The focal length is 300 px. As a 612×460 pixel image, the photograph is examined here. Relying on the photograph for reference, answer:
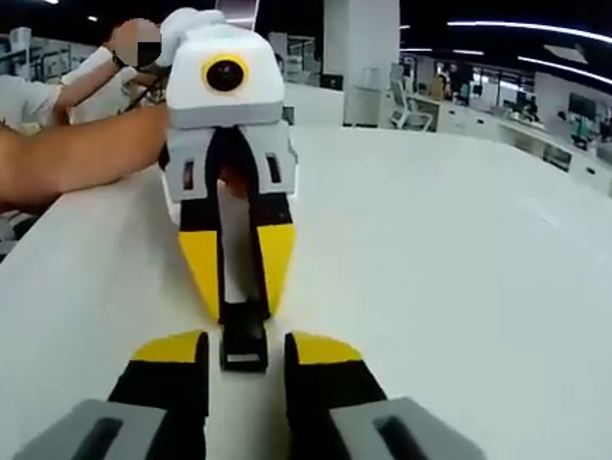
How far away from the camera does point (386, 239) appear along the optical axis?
0.24 metres

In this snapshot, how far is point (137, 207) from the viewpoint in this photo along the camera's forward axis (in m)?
0.25

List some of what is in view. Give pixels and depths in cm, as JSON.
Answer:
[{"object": "buckle", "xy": [244, 335], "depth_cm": 13.4}]

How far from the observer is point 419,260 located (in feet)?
0.71

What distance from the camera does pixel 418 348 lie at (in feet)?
0.47

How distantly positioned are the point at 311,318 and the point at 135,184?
0.27 meters

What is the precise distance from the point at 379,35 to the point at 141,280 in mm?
5103

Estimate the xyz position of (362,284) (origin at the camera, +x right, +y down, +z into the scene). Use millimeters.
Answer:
(37, 35, 188)

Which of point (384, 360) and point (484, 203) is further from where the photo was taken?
point (484, 203)

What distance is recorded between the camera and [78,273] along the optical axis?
159 mm

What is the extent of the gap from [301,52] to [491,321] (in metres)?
5.73

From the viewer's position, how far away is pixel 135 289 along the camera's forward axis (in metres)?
0.16

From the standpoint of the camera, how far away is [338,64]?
171.82 inches

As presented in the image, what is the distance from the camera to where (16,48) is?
7.945 ft

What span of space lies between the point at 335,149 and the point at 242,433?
0.45 metres

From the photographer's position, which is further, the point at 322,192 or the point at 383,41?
the point at 383,41

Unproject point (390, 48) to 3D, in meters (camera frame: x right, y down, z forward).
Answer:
(1.524, -2.882, 4.081)

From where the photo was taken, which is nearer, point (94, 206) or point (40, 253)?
point (40, 253)
